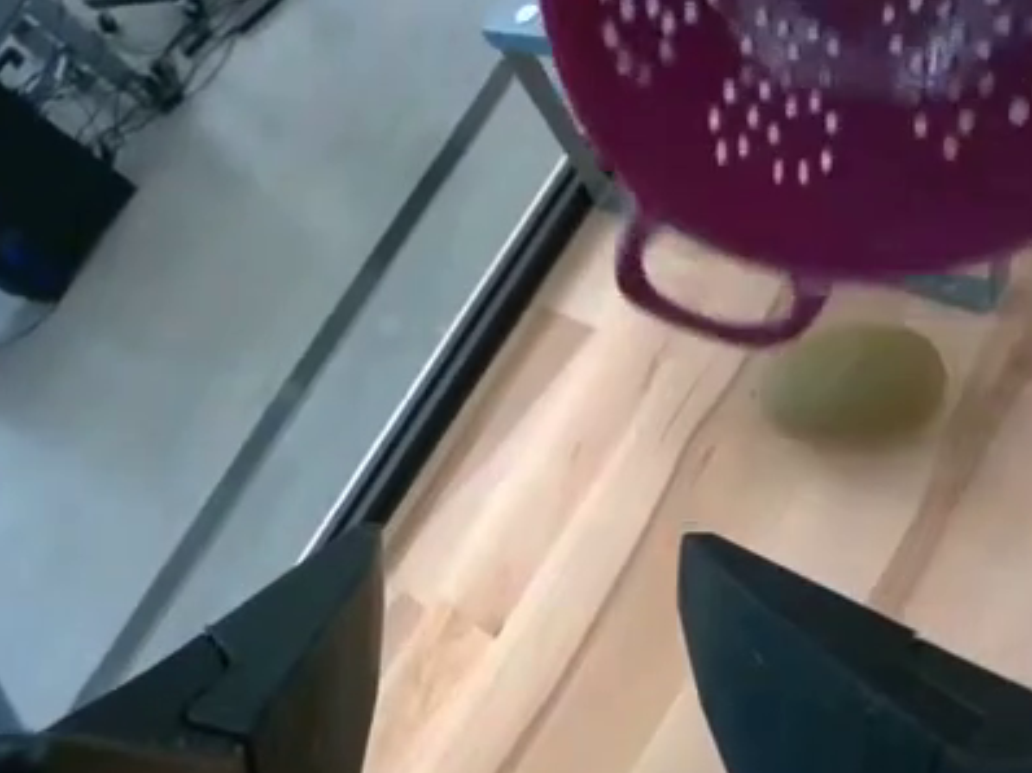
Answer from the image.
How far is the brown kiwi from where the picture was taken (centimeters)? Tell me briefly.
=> The brown kiwi has a depth from the camera of 32.2 cm.
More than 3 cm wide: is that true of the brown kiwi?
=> yes
